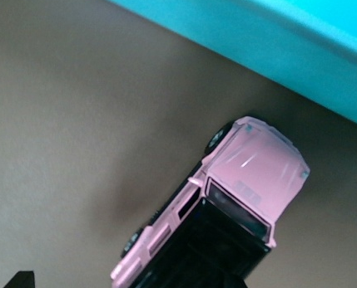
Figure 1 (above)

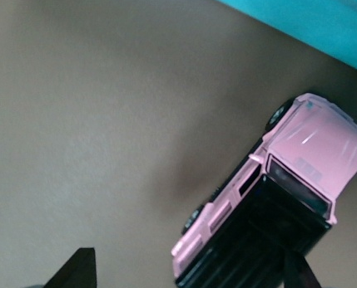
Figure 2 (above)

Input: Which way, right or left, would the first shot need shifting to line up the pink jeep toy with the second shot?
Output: right
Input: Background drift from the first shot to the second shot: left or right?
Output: right
